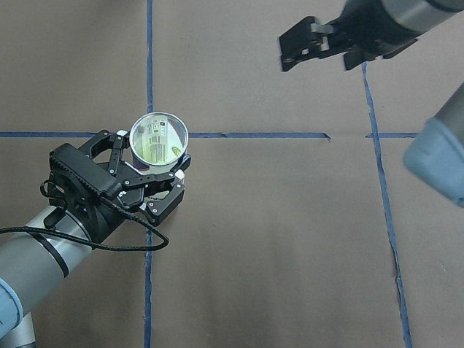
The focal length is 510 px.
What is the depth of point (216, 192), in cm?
85.8
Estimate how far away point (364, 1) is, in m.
0.508
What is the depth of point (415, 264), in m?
0.819
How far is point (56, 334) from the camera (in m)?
0.777
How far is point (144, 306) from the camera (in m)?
0.790
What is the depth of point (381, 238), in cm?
83.0
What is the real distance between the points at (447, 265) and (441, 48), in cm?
42.5
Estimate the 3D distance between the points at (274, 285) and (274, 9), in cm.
54.1
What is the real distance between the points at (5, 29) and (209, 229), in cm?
54.8
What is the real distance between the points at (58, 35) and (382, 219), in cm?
67.3
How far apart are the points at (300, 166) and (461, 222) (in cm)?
27.6
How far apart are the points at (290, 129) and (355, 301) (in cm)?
31.1
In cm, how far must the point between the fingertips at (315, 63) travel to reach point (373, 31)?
15.5
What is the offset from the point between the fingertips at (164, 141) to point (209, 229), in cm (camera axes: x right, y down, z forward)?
7.4, 12.8, 14.7
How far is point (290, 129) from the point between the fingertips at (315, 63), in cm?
24.6
